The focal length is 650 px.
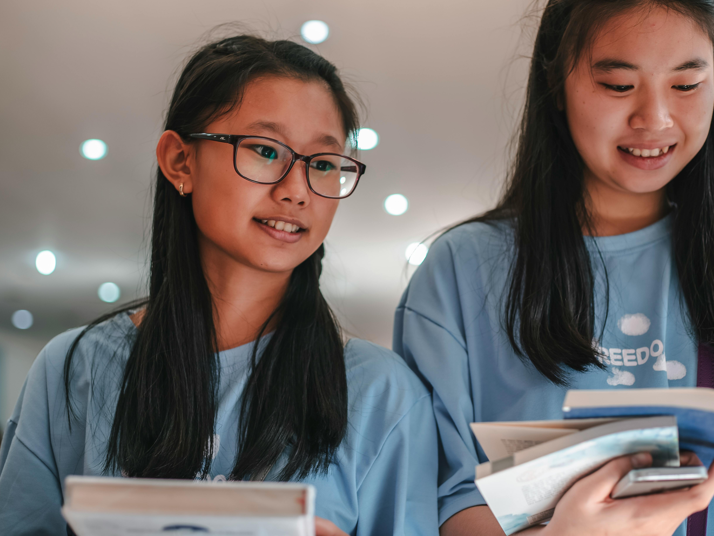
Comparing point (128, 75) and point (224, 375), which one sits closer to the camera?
point (224, 375)

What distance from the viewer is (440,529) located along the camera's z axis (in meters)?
1.15

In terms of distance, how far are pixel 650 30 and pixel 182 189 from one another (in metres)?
0.89

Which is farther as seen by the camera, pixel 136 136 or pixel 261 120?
pixel 136 136

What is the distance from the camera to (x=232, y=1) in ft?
6.55

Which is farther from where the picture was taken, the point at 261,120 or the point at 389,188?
the point at 389,188

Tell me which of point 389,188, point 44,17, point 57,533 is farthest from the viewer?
point 389,188

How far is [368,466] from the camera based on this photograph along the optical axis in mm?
1124

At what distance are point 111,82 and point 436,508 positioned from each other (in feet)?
5.63

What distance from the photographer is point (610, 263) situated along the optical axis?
1.27 meters

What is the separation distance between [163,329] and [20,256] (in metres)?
1.94

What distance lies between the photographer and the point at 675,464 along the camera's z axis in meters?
0.71

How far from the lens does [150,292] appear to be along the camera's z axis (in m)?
1.29

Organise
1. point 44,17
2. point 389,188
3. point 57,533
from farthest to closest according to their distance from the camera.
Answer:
point 389,188, point 44,17, point 57,533

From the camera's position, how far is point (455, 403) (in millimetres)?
1193

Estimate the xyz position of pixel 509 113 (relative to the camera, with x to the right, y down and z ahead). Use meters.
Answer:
(0.51, -0.52, 2.16)

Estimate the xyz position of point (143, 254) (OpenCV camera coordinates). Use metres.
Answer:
(-0.87, -0.06, 2.62)

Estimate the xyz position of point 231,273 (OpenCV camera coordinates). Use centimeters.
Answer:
(-25, 1, 127)

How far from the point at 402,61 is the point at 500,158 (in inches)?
20.1

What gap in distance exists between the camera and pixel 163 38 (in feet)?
6.68

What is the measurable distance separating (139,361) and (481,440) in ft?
2.21

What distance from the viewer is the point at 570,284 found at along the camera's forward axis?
121cm

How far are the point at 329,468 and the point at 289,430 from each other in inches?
3.7
